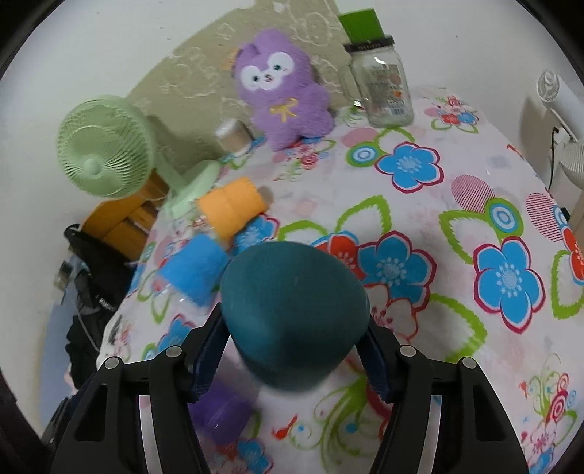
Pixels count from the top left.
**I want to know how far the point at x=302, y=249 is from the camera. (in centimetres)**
9.9

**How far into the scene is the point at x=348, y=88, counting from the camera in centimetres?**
34.8

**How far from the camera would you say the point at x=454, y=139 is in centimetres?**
21.6

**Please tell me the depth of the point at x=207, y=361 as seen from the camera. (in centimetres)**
7.5

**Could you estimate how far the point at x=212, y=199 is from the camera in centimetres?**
25.4

